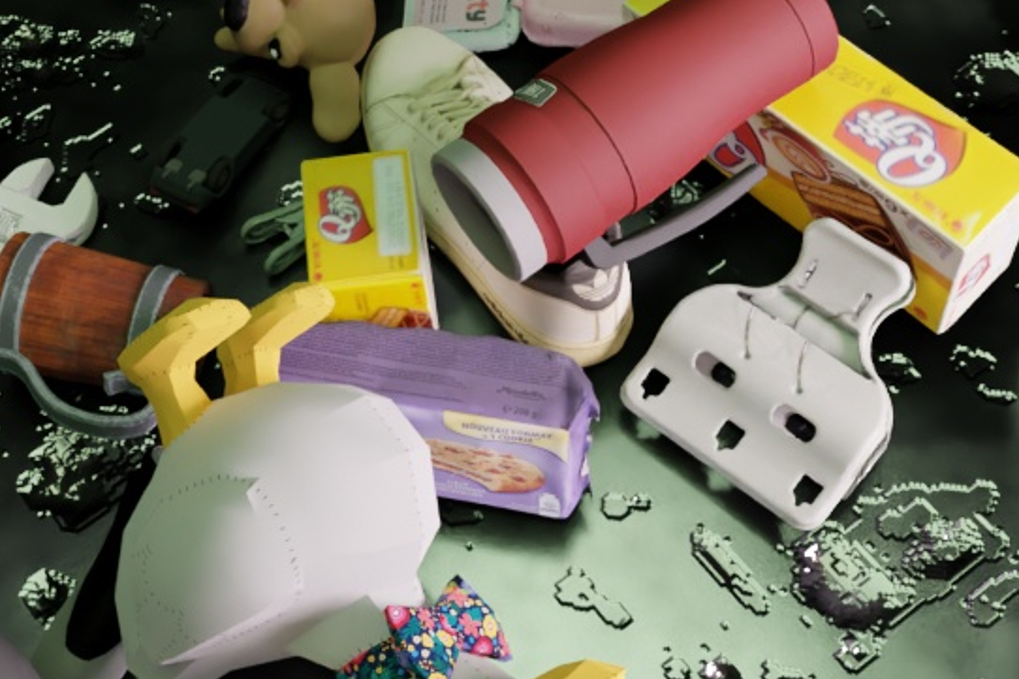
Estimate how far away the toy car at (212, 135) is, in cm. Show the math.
Edge pixels: (272, 82), (169, 202)
Real size ≈ 9.5 cm
Apparent size = √((272 - 169)² + (202 - 82)²) = 158 px
Focal length ≈ 1730 px
Depth = focal length · real size / apparent size = 1730 · 9.5 / 158 = 104.0 cm
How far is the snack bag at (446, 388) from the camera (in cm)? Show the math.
Edge pixels: (278, 372), (595, 425)
Real size ≈ 16.8 cm
Apparent size = √((595 - 278)² + (425 - 372)²) = 321 px
Depth = focal length · real size / apparent size = 1730 · 16.8 / 321 = 90.5 cm
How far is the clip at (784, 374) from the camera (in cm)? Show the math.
Edge pixels: (875, 243), (714, 473)
Real size ≈ 14.8 cm
Apparent size = √((875 - 714)² + (473 - 243)²) = 281 px
Depth = focal length · real size / apparent size = 1730 · 14.8 / 281 = 91.1 cm
